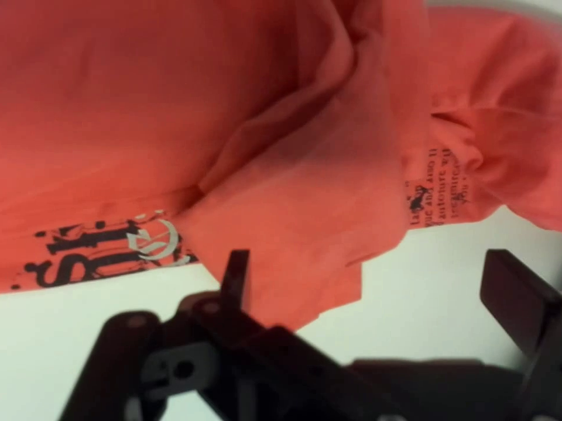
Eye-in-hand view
From where the picture was taken, pixel x=274, y=169 is about eighteen centimetres away.
The Euclidean distance from pixel x=191, y=126 to pixel x=151, y=190 measures four centimetres.
Judging by eye, pixel x=432, y=187 is twenty-five centimetres from the camera.
For pixel x=355, y=282 versus pixel x=545, y=202, the deeper object is pixel x=355, y=282.
Of pixel x=414, y=259 and pixel x=151, y=190, the more remote from the camera is pixel x=414, y=259.
The z-distance from the camera to pixel x=191, y=126 is nineteen centimetres.
As the crow flies, pixel x=274, y=169 to pixel x=355, y=282 is twelve centimetres.
